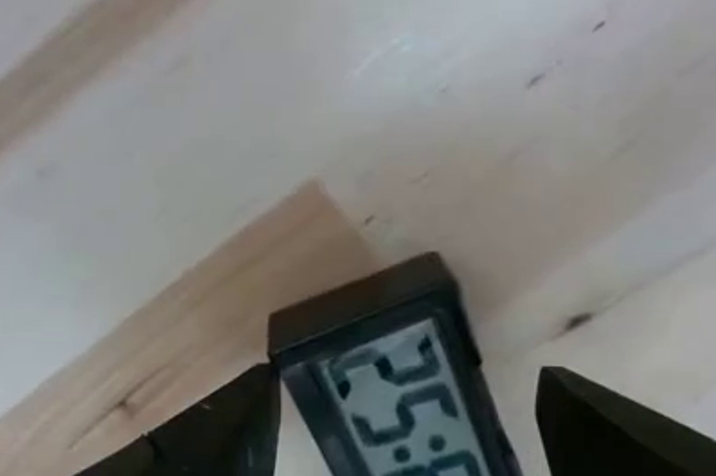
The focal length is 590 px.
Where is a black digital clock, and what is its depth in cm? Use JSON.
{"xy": [376, 360], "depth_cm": 10.0}
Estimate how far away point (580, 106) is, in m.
0.104
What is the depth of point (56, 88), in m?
0.095
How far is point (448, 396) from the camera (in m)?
0.103
